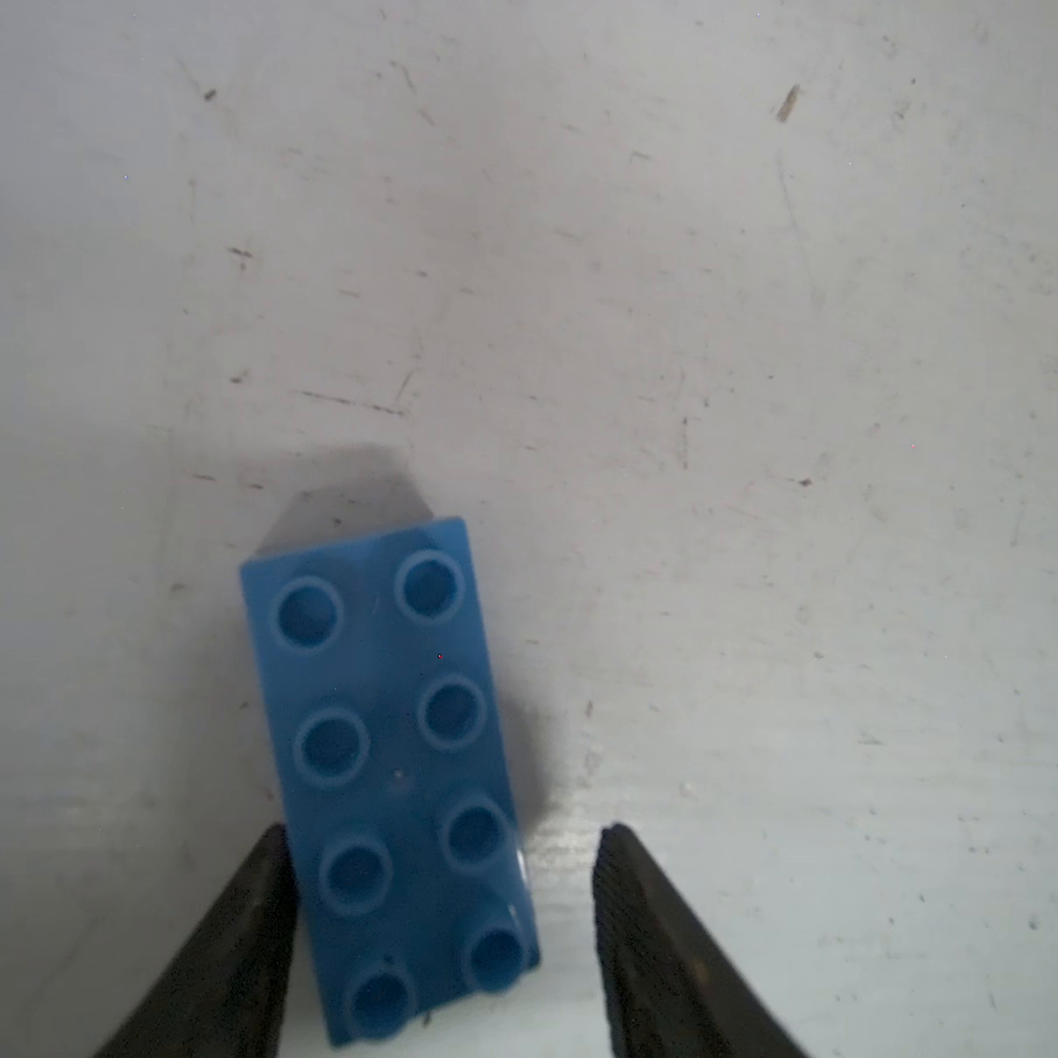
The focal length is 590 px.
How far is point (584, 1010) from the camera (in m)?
0.109
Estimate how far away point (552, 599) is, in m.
0.106
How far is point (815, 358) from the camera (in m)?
0.118
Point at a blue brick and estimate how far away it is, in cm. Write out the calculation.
Pixel: (364, 611)
Edges: (284, 802), (504, 762)
Apparent size = sqrt((504 - 284)^2 + (802 - 762)^2) = 224 px
Real size: about 3.0 cm
Depth = focal length * real size / apparent size = 590 * 3.0 / 224 = 7.9 cm
